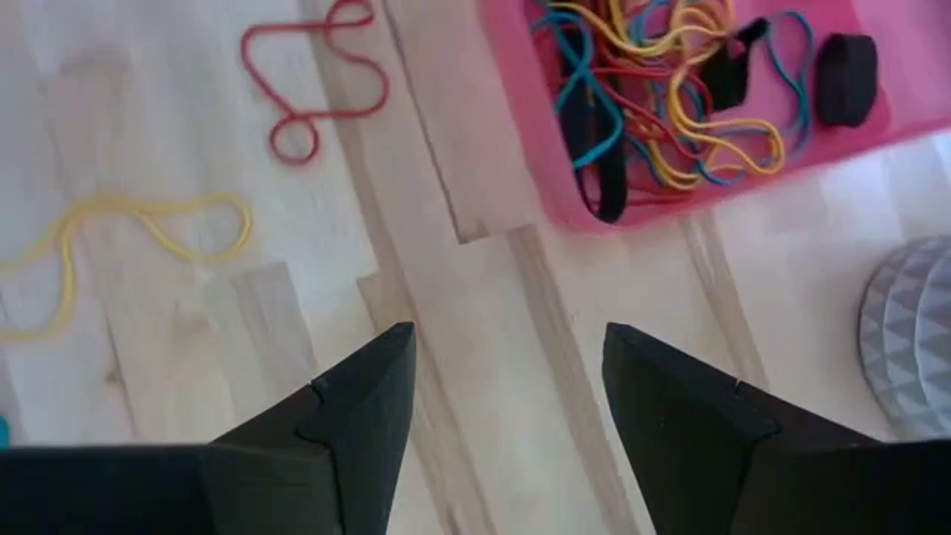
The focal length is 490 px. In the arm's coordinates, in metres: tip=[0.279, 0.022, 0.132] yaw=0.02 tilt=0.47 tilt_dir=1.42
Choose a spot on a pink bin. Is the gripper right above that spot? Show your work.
Pink bin: pixel (907, 24)
Spot straight below the gripper: (469, 329)
Gap right in the image ≈ 0.280 m
Gap up in the image ≈ 0.191 m
Image right, in the arm's axes = (cos(yaw), sin(yaw)) = (cos(0.02), sin(0.02)) = (1.000, 0.020)
Image up, in the arm's axes = (-sin(yaw), cos(yaw)) = (-0.020, 1.000)
Move = gap right * image right + gap up * image up = 0.280 * (1.000, 0.020) + 0.191 * (-0.020, 1.000) = (0.276, 0.197) m
Goal = tip + move = (0.279, 0.022) + (0.276, 0.197) = (0.555, 0.219) m
Length of the move = sqrt(0.276^2 + 0.197^2) = 0.339 m
Lined up (within 0.02 m)? 0.339 >= 0.02, so no
